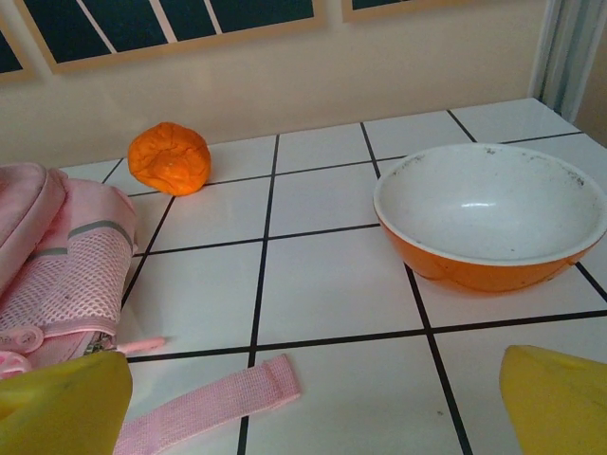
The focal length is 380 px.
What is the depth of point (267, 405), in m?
0.188
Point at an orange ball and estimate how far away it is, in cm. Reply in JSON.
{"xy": [169, 156], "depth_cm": 34.1}
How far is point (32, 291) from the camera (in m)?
0.226
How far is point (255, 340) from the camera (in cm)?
22.1
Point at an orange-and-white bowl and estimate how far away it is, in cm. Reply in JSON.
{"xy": [488, 213], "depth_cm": 24.1}
